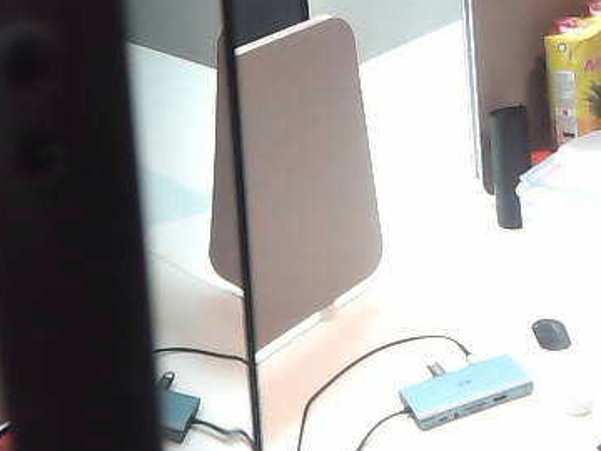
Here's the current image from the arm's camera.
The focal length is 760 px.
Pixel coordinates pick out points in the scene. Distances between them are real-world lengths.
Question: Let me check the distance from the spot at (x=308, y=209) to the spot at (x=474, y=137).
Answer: Roughly 0.309 m in a straight line.

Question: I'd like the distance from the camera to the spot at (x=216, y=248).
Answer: It's roughly 0.760 m from the lens.

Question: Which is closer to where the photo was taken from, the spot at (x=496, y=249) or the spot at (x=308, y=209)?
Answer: The spot at (x=308, y=209) is in front.

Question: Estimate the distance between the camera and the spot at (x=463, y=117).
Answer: It's about 1.433 m away.

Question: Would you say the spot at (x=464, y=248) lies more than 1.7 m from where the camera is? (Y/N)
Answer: N

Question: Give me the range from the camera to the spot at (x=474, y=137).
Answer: The spot at (x=474, y=137) sits about 1.027 m away.

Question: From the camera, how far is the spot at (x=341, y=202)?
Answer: Approximately 0.875 m.

